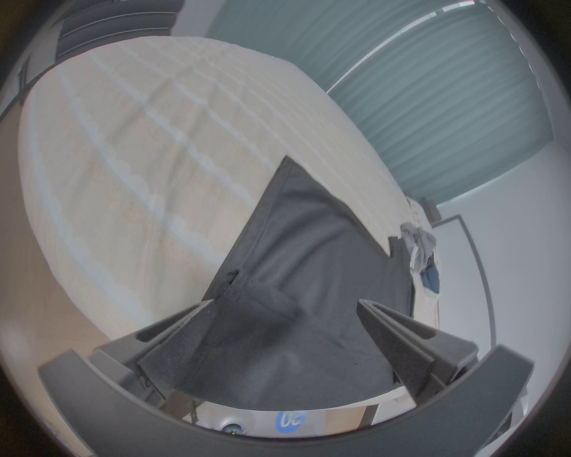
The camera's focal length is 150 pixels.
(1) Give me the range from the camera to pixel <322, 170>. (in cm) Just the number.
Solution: 31.1
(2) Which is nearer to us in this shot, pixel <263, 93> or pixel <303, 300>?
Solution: pixel <303, 300>
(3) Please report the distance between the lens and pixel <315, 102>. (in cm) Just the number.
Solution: 53.2
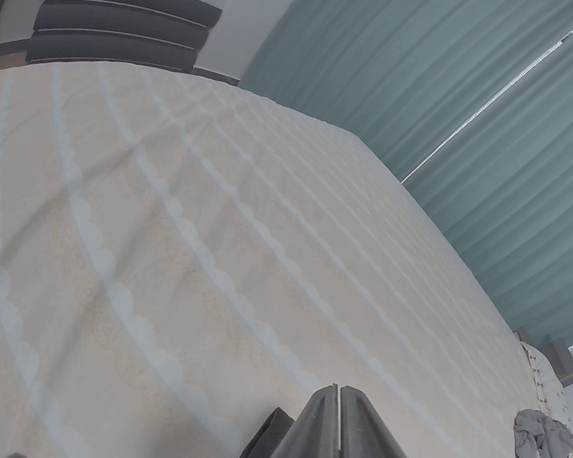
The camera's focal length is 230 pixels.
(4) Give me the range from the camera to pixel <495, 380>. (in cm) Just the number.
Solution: 33.6
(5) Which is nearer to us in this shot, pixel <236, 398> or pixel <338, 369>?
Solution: pixel <236, 398>
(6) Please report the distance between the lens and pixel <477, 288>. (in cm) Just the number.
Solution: 74.7
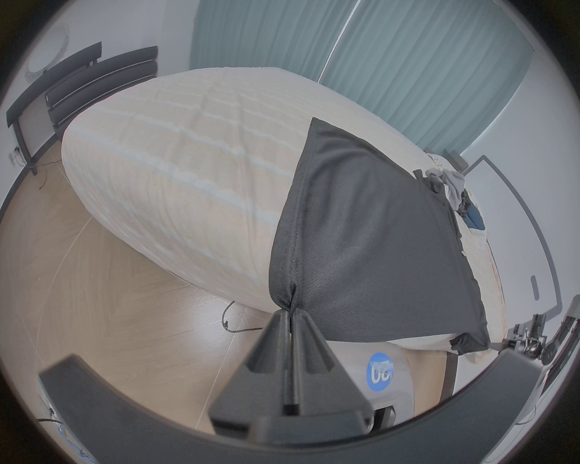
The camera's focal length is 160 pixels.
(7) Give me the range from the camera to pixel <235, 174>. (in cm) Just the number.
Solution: 17.7
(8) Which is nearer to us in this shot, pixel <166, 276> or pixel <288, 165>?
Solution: pixel <288, 165>
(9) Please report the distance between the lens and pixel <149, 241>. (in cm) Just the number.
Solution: 20.7
